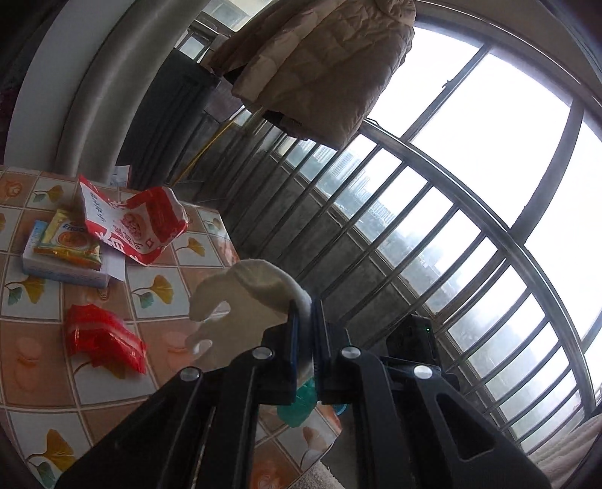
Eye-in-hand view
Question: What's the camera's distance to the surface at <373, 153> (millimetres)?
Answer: 921 mm

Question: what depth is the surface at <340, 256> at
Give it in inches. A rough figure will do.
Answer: 41 in

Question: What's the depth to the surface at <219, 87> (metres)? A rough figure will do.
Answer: 0.93 m

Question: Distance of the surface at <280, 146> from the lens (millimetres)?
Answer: 1342 mm

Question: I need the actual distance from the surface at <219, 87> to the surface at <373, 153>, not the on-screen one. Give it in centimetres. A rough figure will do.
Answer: 86 cm

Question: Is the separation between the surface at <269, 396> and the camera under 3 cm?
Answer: No

